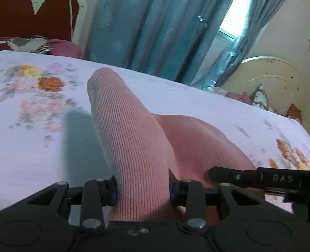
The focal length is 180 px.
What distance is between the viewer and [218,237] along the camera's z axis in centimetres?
5.0

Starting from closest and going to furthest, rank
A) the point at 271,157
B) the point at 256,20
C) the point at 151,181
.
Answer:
the point at 151,181, the point at 271,157, the point at 256,20

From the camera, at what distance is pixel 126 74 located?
1.537ft

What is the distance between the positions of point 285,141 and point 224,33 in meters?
1.108

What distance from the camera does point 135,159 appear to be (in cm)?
12.0

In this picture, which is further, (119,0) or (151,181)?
(119,0)

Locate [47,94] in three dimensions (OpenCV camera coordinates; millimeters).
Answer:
(-202, -61, 285)

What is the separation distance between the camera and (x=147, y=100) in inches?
15.96

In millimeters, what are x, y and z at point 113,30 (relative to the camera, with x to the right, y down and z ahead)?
(-277, -654, 1068)

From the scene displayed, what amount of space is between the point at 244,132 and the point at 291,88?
192.1 cm

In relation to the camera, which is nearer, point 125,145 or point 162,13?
point 125,145

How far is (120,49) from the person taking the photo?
1.164 metres

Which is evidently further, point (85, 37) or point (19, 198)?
point (85, 37)

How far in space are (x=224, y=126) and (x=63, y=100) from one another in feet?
1.318

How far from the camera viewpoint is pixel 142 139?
13.1cm

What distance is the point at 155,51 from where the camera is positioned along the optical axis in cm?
124.5

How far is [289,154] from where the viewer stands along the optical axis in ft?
1.740

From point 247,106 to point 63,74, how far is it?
0.670m

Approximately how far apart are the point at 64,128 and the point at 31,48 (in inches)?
38.39

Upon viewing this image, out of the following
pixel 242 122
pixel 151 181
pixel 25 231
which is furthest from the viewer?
pixel 242 122

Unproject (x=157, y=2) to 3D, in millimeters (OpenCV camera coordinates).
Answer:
(27, -837, 992)

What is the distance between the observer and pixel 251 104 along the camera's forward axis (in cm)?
157.5

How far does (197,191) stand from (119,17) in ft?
4.021
